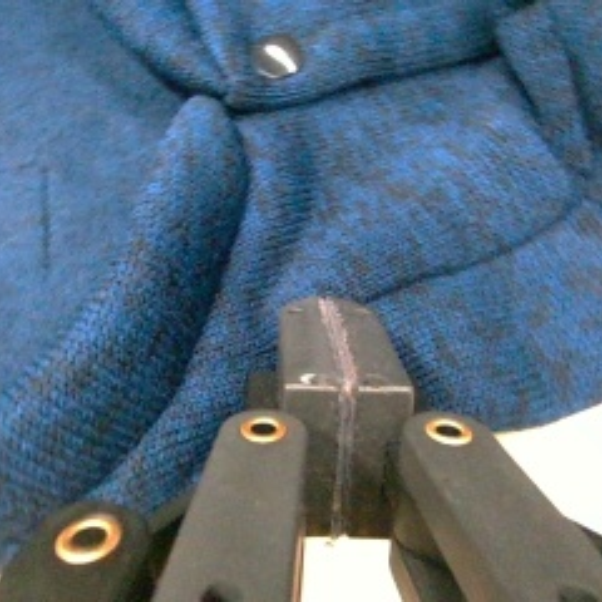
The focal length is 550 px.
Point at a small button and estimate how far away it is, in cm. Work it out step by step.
Position in the image: (277, 51)
Edge pixels: (254, 57), (302, 57)
Apparent span = 302 − 254 = 48 px
Real span ≈ 1.2 cm
Depth = focal length × real span / apparent span = 550 × 1.2 / 48 = 13.8 cm
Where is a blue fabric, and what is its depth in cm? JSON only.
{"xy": [48, 201], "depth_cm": 12.1}
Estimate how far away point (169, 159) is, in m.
0.109
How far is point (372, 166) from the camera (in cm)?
12.4
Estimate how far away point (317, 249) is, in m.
0.112
